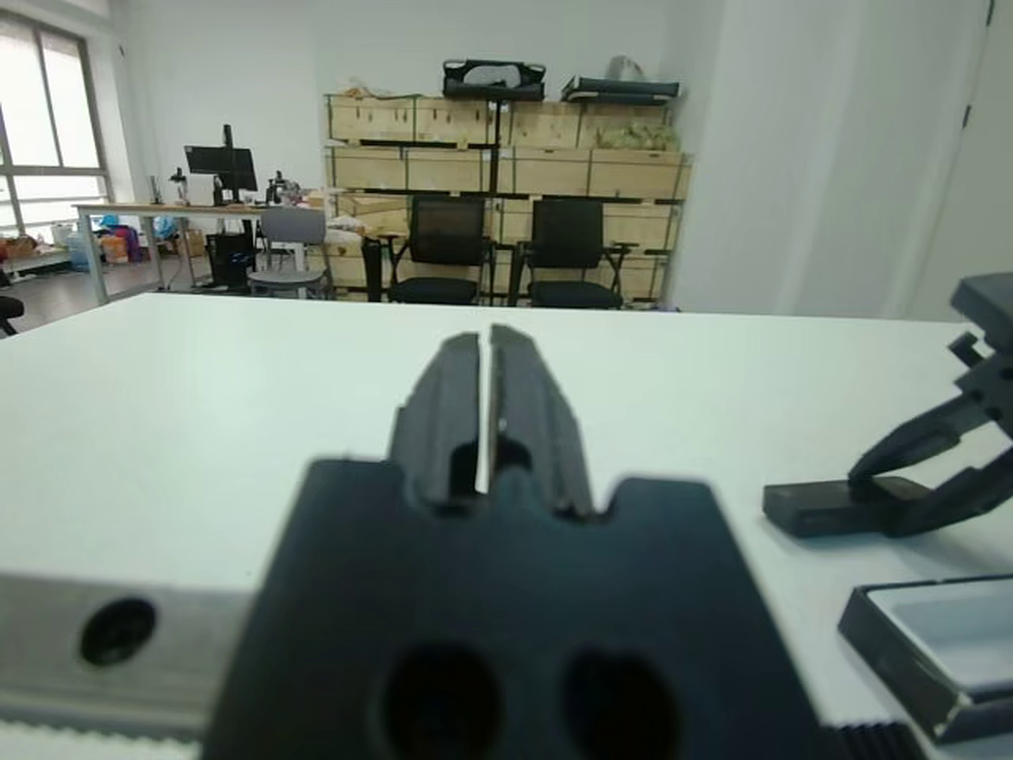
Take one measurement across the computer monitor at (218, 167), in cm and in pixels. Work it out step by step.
True span ≈ 41.7 cm
Opposite edges: (189, 165), (254, 170)
Span in pixels = √((254 − 189)² + (170 − 165)²) = 65 px
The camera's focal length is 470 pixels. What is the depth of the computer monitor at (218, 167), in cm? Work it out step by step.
Distance = focal length × true span ÷ span in pixels = 470 × 41.7 ÷ 65 = 301.5 cm
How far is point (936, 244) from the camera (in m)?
2.096
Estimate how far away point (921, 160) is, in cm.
213.5
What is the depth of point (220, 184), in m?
3.133
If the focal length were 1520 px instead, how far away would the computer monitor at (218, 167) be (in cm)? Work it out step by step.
Distance = focal length × true span ÷ span in pixels = 1520 × 41.7 ÷ 65 = 975.1 cm
